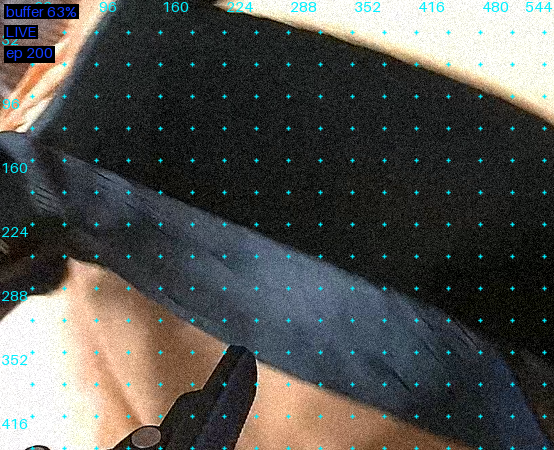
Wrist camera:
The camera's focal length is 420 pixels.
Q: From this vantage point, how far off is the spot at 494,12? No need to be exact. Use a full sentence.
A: The spot at 494,12 lies at roughly 15 centimetres from the camera.
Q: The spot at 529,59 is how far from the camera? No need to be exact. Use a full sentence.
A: The distance from the camera to the spot at 529,59 is 14 centimetres.
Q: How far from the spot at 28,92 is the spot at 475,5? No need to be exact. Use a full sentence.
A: The 3D distance between the spot at 475,5 and the spot at 28,92 comes to 52 centimetres.
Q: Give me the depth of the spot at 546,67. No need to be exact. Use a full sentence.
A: The z-distance from the camera to the spot at 546,67 is 14 centimetres.
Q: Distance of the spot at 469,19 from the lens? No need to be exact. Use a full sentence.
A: The distance between the lens and the spot at 469,19 is 16 centimetres.
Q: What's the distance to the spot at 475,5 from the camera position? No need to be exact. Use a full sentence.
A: In this image, the depth of the spot at 475,5 is roughly 15 centimetres.
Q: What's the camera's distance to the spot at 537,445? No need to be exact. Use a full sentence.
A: In this image, the depth of the spot at 537,445 is roughly 7 centimetres.
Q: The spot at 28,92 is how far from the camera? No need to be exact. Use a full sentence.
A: The spot at 28,92 sits 46 centimetres from the camera.
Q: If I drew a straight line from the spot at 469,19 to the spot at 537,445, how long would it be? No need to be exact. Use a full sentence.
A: Measured point to point, the spot at 469,19 and the spot at 537,445 are 17 centimetres apart.
